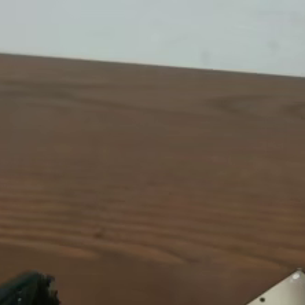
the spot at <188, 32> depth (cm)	60
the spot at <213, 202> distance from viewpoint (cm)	38
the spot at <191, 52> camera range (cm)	61
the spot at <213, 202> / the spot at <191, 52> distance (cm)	29
